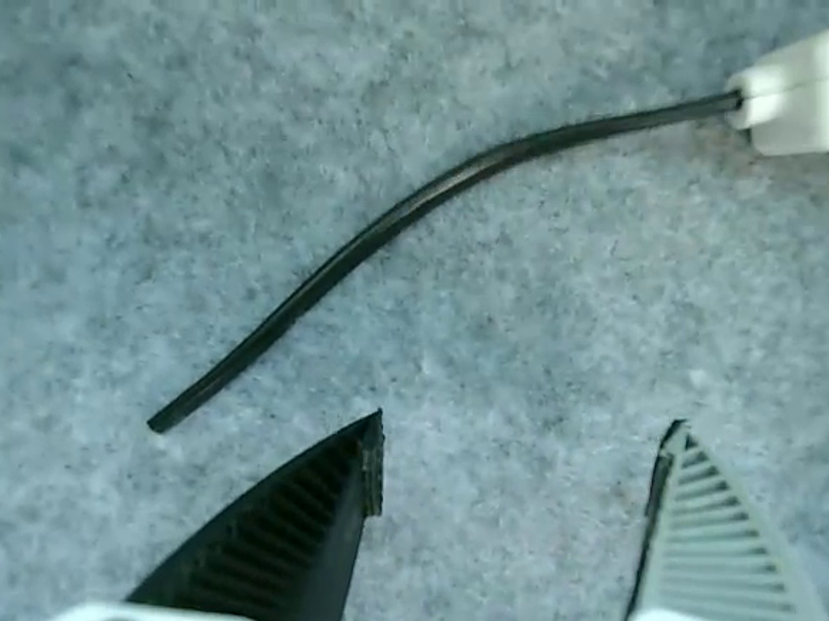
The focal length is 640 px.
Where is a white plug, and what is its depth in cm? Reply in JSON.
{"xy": [801, 92], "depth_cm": 11.2}
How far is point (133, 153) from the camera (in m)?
0.126
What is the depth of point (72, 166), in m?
0.126
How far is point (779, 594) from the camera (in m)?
0.081
